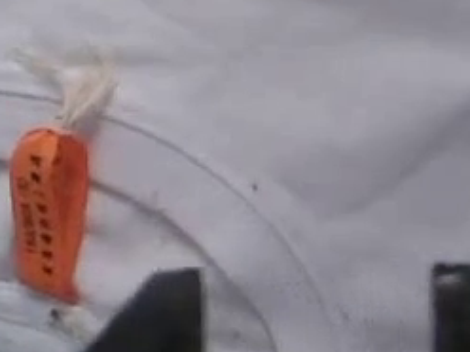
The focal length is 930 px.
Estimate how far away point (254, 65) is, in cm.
24.2
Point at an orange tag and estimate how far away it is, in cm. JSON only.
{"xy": [50, 163], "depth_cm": 23.5}
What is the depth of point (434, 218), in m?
0.242
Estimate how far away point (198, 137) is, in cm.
24.6
